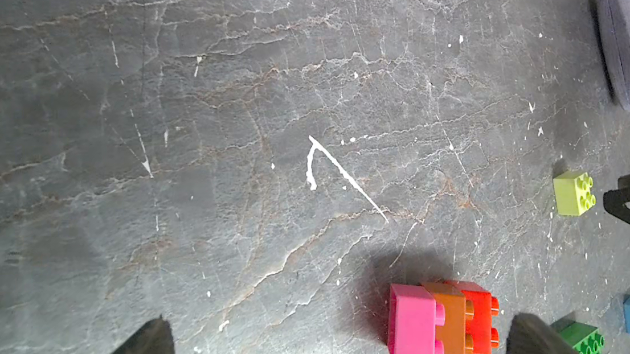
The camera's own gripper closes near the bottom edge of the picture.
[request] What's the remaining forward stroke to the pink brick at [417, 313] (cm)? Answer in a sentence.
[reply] In the pointing direction, the distance still to close between the jaws and the pink brick at [417, 313] is 6.5 centimetres.
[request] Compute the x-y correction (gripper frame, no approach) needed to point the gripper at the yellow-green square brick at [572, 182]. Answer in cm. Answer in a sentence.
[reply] To center the yellow-green square brick at [572, 182] on the tool axis, the gripper moves 21.0 centimetres right and 11.1 centimetres down.
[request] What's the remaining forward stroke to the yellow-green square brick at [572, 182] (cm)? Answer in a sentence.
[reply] In the pointing direction, the distance still to close between the jaws and the yellow-green square brick at [572, 182] is 22.6 centimetres.
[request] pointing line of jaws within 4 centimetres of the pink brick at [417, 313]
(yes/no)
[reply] No.
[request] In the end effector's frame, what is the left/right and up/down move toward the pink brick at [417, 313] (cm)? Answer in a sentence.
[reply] The in-plane displacement from the gripper axis to the pink brick at [417, 313] amounts to 3.7 centimetres right and 7.2 centimetres down.
